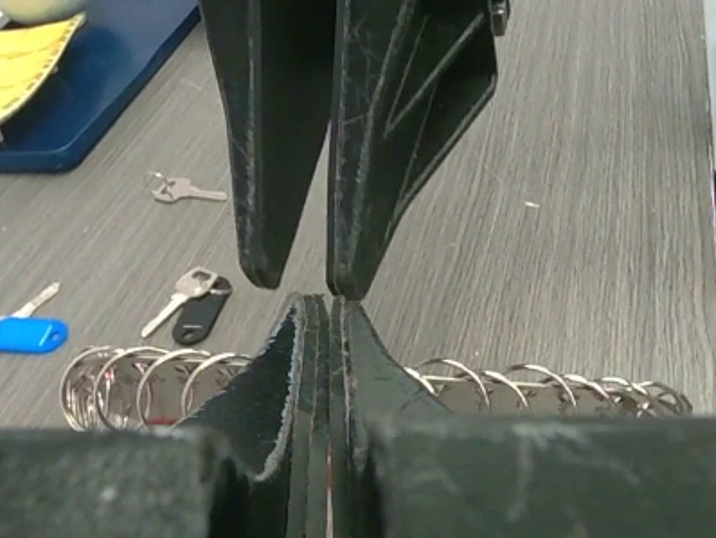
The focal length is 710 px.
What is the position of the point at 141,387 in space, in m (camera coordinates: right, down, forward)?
(-0.106, 0.058, 0.345)

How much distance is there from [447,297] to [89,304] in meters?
0.203

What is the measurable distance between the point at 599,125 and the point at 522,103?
0.057 meters

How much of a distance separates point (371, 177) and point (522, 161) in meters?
0.298

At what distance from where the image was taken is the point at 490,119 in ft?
1.544

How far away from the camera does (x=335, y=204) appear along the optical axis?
156mm

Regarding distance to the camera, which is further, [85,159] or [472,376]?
[85,159]

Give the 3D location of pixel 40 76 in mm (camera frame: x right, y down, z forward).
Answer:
(-250, -152, 541)

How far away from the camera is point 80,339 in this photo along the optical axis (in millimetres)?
383

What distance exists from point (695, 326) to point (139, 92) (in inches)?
17.65

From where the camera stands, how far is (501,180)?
42.5 cm

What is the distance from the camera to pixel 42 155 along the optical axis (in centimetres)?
49.1

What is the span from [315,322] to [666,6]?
53.1cm

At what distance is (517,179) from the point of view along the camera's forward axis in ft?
1.385

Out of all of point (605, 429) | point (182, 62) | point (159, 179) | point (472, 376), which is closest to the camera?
point (605, 429)

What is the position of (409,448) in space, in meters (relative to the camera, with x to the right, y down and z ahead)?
(0.002, 0.009, 0.035)

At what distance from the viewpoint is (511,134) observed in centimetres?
45.6

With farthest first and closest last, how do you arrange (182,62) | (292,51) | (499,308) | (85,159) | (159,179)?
(182,62), (85,159), (159,179), (499,308), (292,51)

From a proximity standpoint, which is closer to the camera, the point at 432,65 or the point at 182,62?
the point at 432,65

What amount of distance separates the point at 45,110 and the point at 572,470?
1.996 feet

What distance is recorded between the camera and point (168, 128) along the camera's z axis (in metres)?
0.526

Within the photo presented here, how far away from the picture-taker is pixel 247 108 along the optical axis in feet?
0.526

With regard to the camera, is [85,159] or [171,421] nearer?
[171,421]
